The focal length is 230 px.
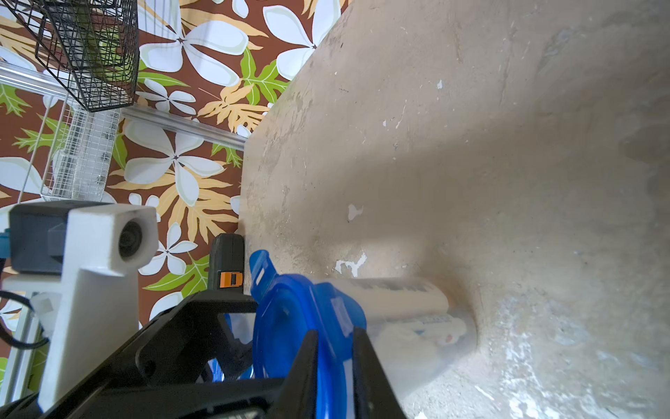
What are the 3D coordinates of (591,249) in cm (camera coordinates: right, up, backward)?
(15.4, -2.3, -14.0)

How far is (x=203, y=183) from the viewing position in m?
0.78

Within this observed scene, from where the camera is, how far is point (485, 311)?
0.18 m

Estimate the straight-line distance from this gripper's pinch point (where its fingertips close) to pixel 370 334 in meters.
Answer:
0.04

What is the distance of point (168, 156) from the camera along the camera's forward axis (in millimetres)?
731

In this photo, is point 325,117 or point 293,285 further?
point 325,117

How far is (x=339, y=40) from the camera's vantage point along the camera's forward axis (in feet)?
1.31

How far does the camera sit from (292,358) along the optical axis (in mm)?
130

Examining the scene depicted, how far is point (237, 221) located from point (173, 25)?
525mm

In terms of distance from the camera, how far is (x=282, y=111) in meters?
0.57

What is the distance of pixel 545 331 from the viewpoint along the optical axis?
0.498ft

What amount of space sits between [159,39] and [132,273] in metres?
0.56

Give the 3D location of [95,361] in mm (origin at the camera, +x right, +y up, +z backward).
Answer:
(-122, -73, -120)

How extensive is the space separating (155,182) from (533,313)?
870 millimetres

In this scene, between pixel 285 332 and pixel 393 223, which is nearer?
pixel 285 332

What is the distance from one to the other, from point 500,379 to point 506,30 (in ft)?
0.82

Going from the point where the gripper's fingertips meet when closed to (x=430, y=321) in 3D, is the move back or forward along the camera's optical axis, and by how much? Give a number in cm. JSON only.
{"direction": "forward", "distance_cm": 6.6}

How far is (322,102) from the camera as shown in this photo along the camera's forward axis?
420mm

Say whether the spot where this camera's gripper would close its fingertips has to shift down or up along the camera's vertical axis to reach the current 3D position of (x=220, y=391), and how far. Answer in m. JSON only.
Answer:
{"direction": "down", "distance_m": 0.021}

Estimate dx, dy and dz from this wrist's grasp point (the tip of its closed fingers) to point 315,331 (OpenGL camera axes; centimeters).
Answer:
(-0.7, 0.7, 0.5)

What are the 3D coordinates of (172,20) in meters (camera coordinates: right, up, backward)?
(-0.306, 0.333, -0.447)

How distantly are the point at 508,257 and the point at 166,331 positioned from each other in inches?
9.26

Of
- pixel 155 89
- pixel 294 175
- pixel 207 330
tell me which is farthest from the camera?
pixel 155 89

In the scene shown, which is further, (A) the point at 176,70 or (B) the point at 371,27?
(A) the point at 176,70

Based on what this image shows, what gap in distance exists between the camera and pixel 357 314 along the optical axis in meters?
0.12

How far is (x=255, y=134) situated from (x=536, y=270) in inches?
28.51

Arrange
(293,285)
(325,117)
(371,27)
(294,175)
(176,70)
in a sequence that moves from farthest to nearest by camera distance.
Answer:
(176,70), (294,175), (325,117), (371,27), (293,285)
